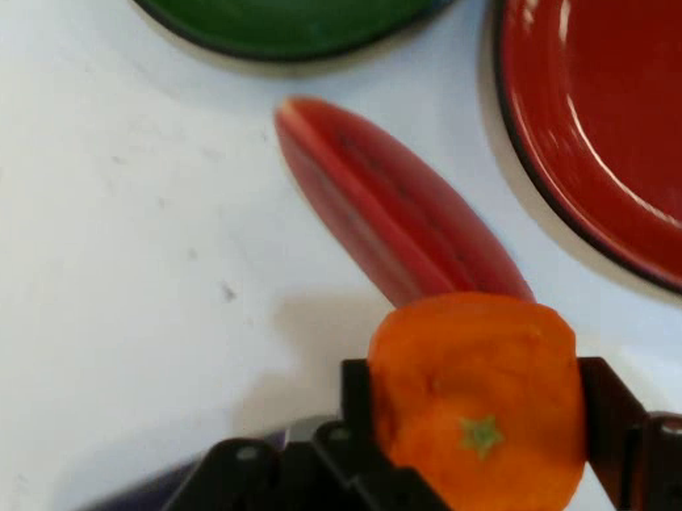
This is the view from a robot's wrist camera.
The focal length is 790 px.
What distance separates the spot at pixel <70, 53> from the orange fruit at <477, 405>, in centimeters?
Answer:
Approximately 34.6 centimeters.
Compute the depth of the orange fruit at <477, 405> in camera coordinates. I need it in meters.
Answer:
0.165 meters.
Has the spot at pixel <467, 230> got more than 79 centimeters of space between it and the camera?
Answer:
No
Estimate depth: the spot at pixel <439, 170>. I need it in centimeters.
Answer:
Estimated at 38.4 centimeters.
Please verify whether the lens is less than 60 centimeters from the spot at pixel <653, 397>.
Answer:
Yes
